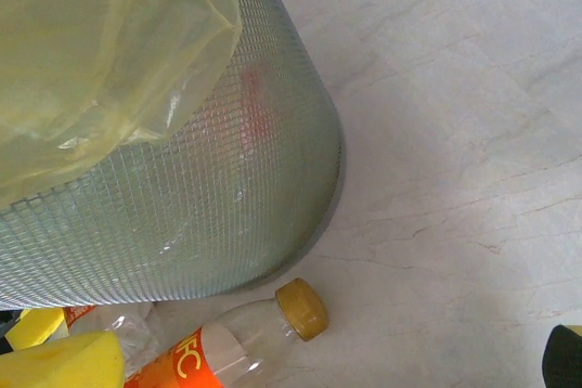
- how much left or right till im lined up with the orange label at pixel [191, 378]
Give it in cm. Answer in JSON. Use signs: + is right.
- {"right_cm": -8.7}
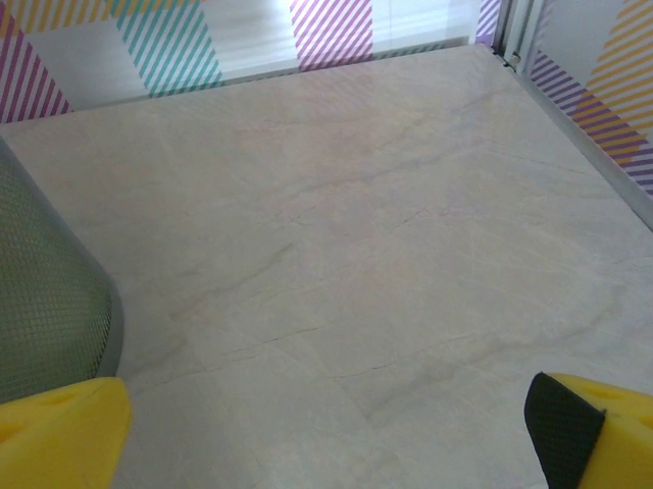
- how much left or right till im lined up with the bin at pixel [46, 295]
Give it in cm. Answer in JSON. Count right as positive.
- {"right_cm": -13.6}
